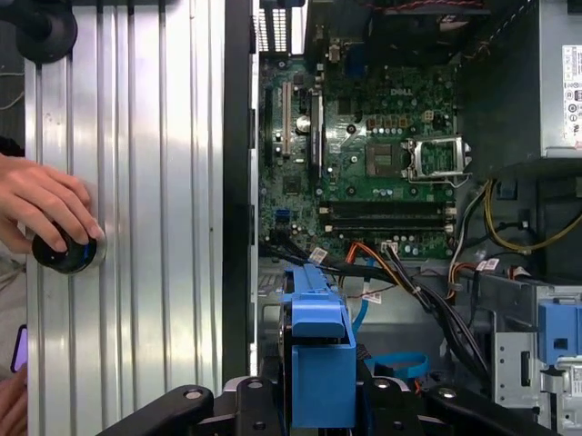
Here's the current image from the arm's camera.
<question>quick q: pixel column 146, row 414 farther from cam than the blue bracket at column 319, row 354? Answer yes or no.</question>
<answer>no</answer>
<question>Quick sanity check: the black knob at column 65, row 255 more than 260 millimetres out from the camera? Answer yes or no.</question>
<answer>yes</answer>
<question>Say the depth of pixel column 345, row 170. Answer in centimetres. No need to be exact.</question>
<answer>43 centimetres</answer>
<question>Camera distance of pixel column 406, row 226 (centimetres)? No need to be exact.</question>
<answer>42 centimetres</answer>
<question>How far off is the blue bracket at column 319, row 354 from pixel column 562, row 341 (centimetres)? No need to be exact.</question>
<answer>27 centimetres</answer>
